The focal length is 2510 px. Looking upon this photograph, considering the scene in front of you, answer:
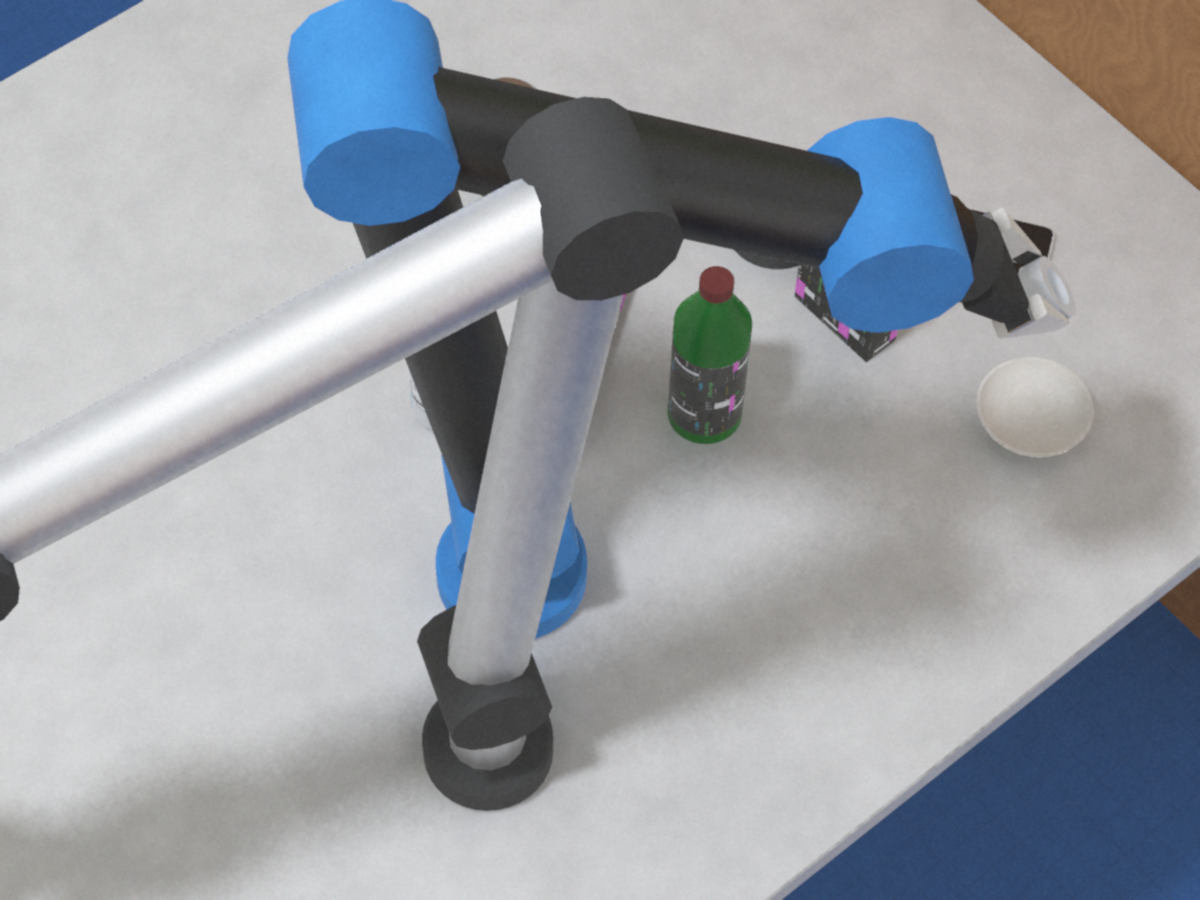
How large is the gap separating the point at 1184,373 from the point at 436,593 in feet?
2.396

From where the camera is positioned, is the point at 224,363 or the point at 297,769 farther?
the point at 297,769

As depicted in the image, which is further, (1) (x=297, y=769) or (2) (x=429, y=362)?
(1) (x=297, y=769)

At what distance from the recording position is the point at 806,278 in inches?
92.43

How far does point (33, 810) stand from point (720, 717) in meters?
0.584

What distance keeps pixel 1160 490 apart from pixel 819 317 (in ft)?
1.161

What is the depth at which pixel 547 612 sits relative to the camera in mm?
2169

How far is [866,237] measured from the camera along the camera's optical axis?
1.682 m

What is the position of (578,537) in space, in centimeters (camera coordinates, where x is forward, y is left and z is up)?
(220.8, 1.9, -7.7)

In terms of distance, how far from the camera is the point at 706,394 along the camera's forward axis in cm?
223.0

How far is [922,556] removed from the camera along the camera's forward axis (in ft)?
7.360

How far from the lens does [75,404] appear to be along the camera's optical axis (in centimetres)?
231.4

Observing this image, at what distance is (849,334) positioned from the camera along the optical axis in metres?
2.344

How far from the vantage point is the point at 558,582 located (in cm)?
218.4

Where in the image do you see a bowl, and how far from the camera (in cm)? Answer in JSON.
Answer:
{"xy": [1035, 407], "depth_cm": 232.3}

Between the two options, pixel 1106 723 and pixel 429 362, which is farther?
pixel 1106 723

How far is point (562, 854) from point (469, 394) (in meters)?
0.432

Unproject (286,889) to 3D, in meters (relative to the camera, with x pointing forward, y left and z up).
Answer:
(2.070, 0.258, -0.362)
